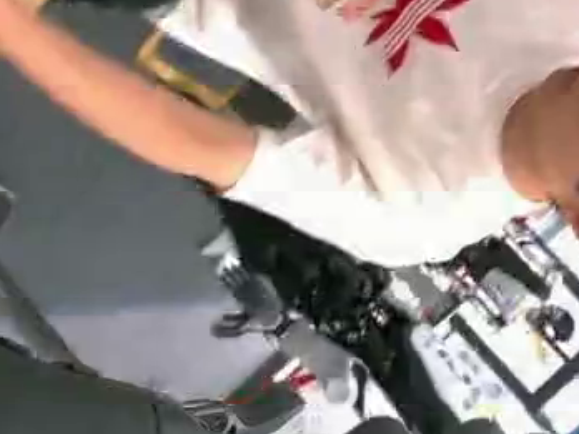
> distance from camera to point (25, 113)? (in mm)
2061
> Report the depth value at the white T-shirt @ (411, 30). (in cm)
82
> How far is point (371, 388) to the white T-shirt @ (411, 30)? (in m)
1.17
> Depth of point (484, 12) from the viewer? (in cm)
80
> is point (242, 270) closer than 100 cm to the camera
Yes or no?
no
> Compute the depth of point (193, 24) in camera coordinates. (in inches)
38
